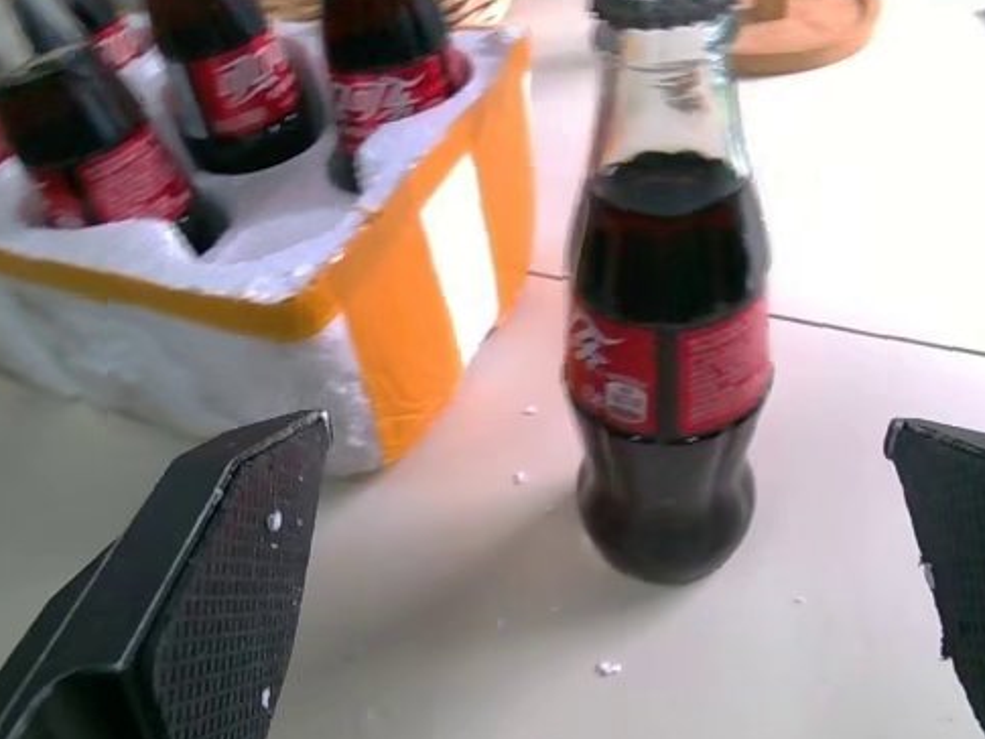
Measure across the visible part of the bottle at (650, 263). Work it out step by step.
Real size ≈ 4.4 cm
Endpoints: (575, 263), (768, 263)
Size in the image = 768 − 575 = 193 px
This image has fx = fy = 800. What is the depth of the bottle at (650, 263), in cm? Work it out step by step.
Depth = focal length × real size ÷ size in the image = 800 × 4.4 ÷ 193 = 18.2 cm
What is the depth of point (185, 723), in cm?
6.1
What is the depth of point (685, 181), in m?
0.171
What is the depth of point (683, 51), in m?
0.157
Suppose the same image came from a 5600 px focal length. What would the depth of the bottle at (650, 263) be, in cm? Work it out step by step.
Depth = focal length × real size ÷ size in the image = 5600 × 4.4 ÷ 193 = 127.7 cm
